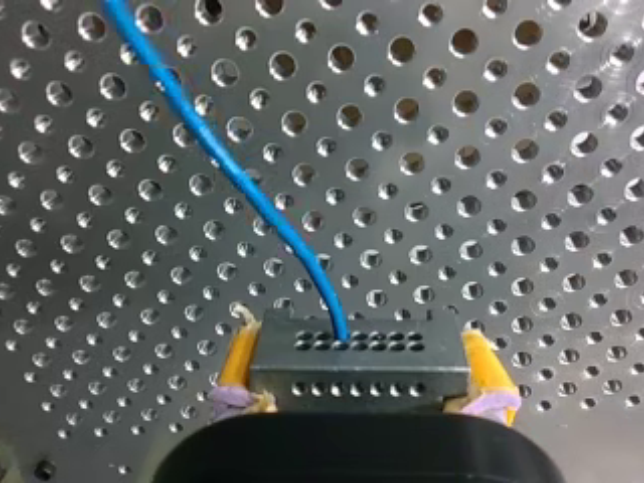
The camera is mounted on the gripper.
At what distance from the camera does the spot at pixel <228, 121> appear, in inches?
8.7
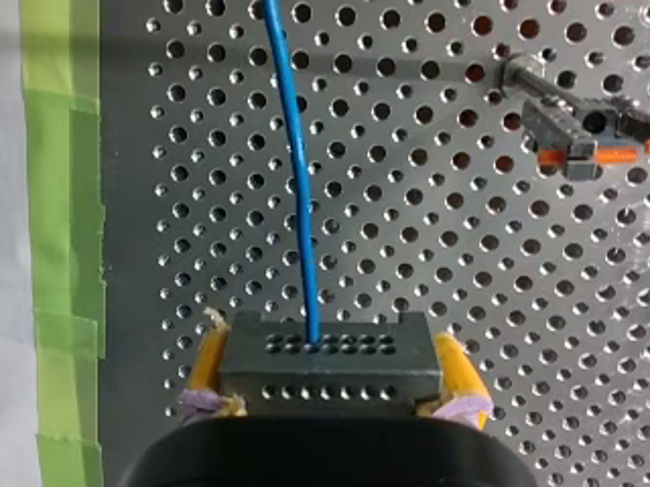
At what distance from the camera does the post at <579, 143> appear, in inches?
5.0
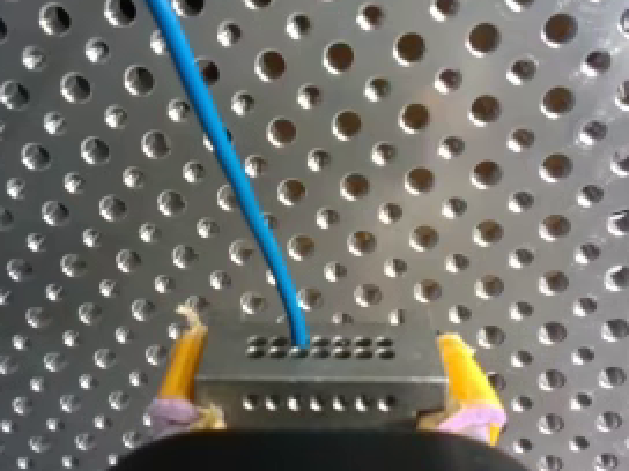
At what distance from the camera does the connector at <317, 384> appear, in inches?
4.5
